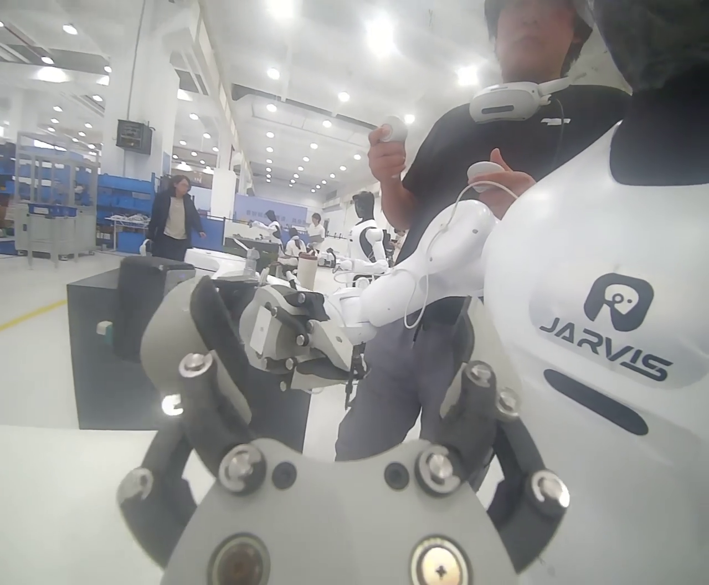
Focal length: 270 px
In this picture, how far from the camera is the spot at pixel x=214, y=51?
Looks like 544.0 cm.
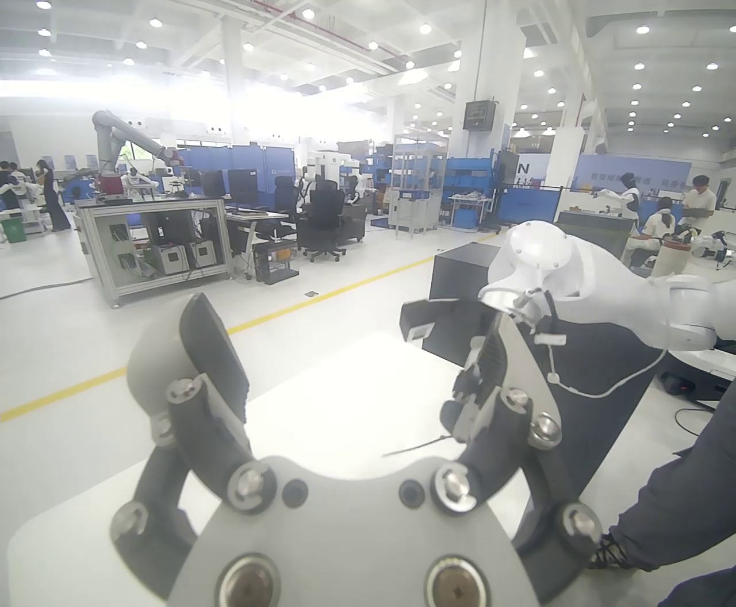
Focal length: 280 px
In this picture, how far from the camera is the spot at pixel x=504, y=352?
Looks like 9.8 cm.
